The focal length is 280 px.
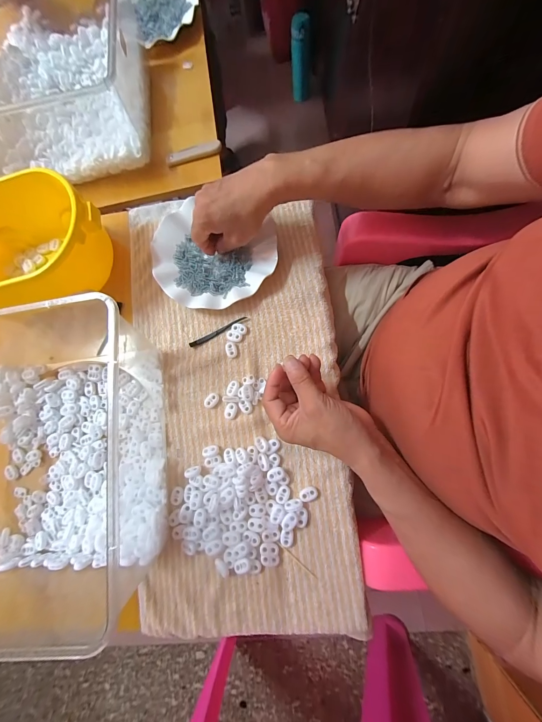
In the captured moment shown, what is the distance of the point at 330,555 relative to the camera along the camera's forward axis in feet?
1.105

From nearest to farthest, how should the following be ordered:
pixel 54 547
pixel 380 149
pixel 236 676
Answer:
pixel 380 149
pixel 54 547
pixel 236 676

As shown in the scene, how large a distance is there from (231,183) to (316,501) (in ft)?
1.305

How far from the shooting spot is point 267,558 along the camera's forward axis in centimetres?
33.9

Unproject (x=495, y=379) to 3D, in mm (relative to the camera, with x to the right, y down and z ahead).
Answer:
(187, 16, 237)

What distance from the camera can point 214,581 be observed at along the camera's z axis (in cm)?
34.2

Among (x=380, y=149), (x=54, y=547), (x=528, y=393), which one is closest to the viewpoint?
(x=528, y=393)

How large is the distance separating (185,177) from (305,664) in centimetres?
114.4

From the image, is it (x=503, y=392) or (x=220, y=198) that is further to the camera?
(x=220, y=198)

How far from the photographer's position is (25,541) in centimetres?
37.0

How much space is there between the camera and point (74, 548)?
35.4cm

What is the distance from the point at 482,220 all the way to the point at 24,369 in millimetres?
683

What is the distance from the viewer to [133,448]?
1.267 feet

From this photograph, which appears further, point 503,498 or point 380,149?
point 380,149

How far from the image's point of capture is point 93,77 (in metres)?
0.510

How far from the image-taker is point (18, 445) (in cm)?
40.8

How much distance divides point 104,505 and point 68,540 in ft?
0.209

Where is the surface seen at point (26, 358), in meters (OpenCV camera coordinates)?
(-0.368, -0.004, 0.427)

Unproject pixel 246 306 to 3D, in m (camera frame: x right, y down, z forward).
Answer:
(-0.036, -0.079, 0.414)

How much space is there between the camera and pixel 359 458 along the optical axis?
10.96 inches

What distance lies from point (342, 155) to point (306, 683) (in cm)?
110.6

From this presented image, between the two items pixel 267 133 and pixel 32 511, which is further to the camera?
pixel 267 133

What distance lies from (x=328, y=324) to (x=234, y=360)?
141 millimetres
